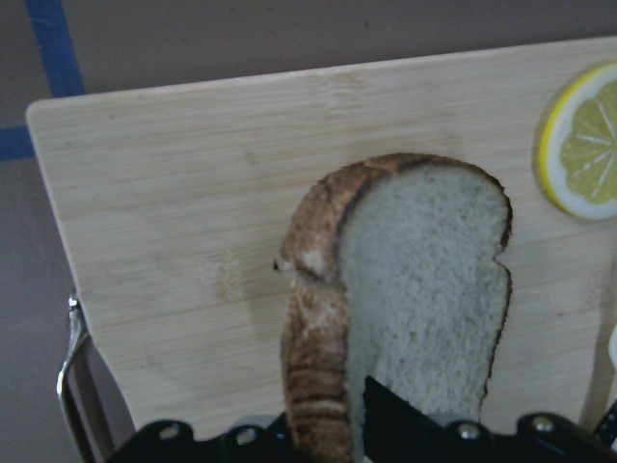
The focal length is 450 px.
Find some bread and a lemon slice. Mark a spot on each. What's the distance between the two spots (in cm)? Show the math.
Bread: at (392, 241), depth ≈ 14.1 cm
Lemon slice: at (579, 137), depth ≈ 16.3 cm
Difference in the image plane ≈ 8.2 cm
Depth difference = 16.3 - 14.1 = 2.2 cm
Distance = √(difference in the image plane² + depth difference²) = √(8.2² + 2.2²) = 8.5 cm
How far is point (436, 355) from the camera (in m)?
0.16
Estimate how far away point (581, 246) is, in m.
0.18
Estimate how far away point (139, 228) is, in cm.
14.4
